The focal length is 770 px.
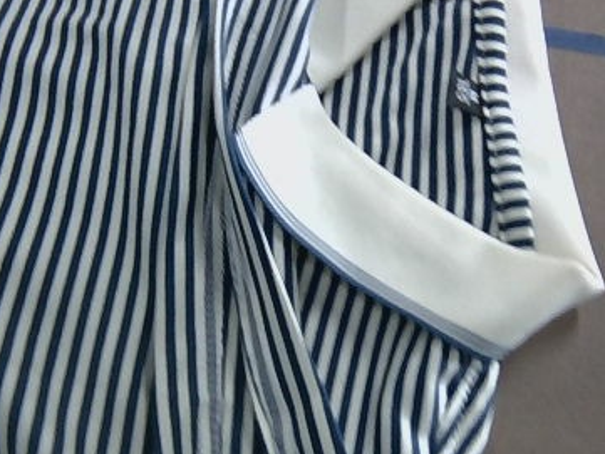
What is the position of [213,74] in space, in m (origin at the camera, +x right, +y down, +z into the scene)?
(-0.029, -0.051, 0.264)

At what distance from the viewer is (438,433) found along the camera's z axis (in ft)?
0.723

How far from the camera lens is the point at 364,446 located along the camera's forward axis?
0.217m

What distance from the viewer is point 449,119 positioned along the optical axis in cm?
27.0

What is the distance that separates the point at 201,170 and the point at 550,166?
0.117 m

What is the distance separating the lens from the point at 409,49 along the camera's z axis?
0.287 metres

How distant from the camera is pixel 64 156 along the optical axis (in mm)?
254

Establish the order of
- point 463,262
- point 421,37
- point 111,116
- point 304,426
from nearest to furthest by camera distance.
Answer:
point 304,426 < point 463,262 < point 111,116 < point 421,37

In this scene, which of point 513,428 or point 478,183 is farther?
point 478,183

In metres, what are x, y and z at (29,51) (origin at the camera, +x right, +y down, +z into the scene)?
(-0.093, -0.060, 0.272)

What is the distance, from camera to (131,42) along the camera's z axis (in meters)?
0.274

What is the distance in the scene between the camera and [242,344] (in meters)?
0.225

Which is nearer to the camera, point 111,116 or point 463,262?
point 463,262

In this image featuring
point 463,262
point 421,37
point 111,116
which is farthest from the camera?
point 421,37

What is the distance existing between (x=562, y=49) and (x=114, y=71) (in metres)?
0.167

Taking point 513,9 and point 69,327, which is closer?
point 69,327

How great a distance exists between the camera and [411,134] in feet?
0.886

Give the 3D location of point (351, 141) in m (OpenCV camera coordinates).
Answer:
(0.017, -0.029, 0.268)

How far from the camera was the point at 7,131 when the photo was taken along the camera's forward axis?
259 millimetres

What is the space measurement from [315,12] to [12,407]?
0.172m

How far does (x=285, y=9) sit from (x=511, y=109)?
87 mm

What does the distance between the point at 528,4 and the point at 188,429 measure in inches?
7.80

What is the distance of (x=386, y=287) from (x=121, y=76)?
0.378 ft
